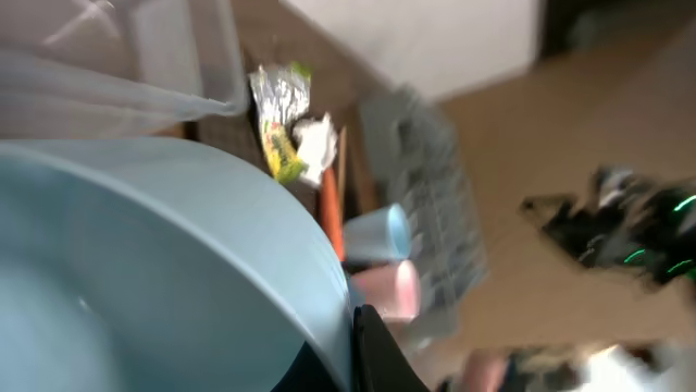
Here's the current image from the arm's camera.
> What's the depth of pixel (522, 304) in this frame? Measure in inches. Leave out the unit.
39.9
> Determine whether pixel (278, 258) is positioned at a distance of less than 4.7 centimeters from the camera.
No.
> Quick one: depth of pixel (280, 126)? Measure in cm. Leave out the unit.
40.4
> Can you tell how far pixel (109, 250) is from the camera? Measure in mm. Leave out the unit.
117
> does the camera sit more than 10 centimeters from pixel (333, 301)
No.
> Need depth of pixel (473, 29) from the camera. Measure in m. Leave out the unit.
0.755
